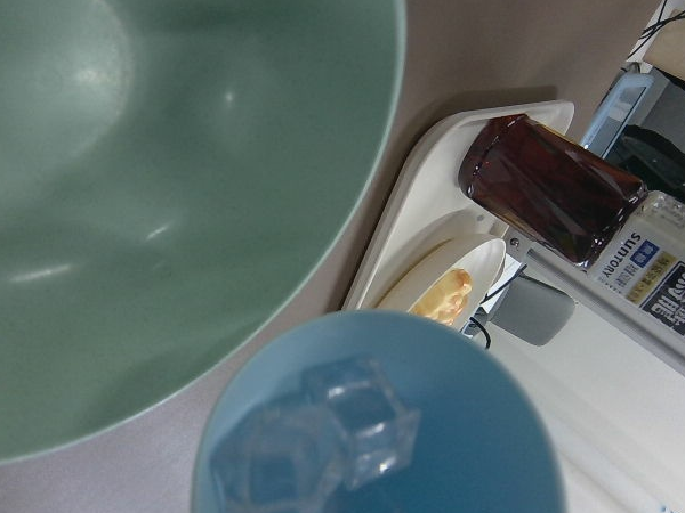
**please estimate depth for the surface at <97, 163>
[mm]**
144 mm

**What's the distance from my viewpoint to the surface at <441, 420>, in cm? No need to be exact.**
16 cm

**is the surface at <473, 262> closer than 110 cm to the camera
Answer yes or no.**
yes

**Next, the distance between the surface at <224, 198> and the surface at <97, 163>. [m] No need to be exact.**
0.04 m

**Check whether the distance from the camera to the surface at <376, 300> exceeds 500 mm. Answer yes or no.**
no

